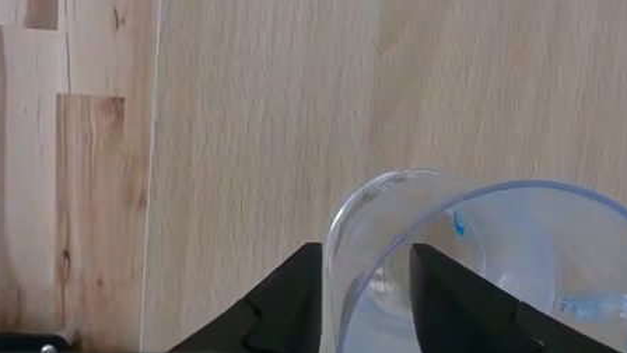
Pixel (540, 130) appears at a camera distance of 17.1cm.
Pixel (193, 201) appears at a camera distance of 16.6cm.
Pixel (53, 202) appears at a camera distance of 31.3cm.
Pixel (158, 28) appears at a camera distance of 16.1cm.
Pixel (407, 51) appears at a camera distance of 16.9cm.
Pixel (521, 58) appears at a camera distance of 16.9cm.
